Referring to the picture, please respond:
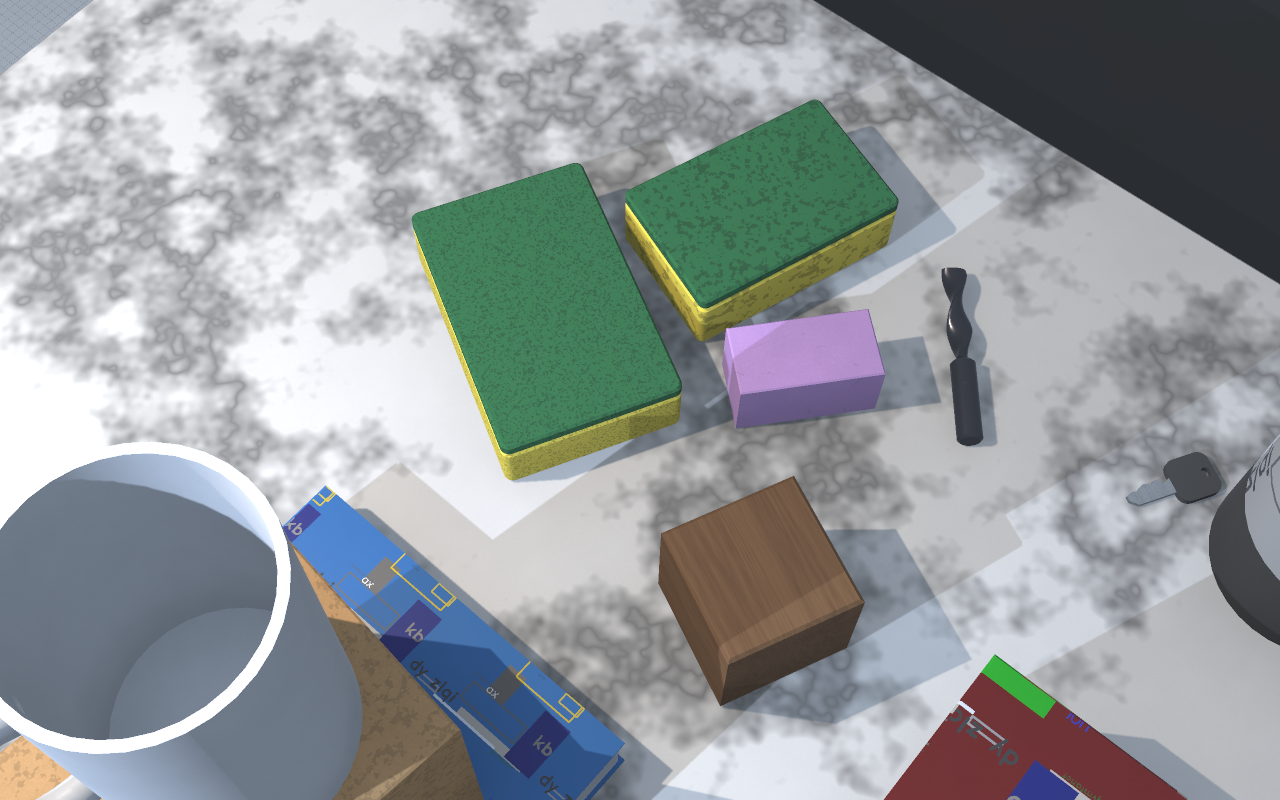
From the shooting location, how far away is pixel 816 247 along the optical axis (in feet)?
2.064

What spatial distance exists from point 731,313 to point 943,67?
1.968 ft

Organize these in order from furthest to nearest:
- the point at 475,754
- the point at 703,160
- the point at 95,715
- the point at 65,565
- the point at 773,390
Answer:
the point at 703,160 > the point at 773,390 > the point at 475,754 > the point at 95,715 > the point at 65,565

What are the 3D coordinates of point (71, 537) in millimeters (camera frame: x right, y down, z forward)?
(-140, 34, 391)

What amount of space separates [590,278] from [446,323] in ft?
0.206

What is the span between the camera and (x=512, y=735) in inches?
21.55

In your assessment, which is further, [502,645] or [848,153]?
[848,153]

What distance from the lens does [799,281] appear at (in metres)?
0.647

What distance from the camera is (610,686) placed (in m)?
0.580

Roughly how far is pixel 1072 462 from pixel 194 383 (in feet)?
1.145

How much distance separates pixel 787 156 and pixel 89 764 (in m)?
0.392

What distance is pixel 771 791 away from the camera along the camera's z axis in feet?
1.848

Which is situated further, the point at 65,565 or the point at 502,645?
the point at 502,645

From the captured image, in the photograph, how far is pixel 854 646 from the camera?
58.8 centimetres

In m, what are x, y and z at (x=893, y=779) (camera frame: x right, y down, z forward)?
(0.090, 0.135, 0.566)

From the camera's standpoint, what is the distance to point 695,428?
62.8 cm

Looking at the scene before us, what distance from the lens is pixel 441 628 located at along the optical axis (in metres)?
0.565
